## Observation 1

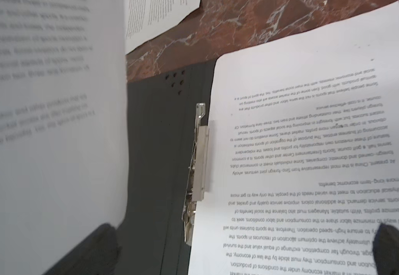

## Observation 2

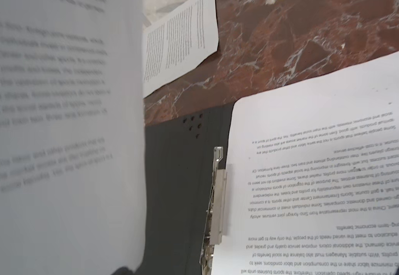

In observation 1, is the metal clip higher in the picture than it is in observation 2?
yes
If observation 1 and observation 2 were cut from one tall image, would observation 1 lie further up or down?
down
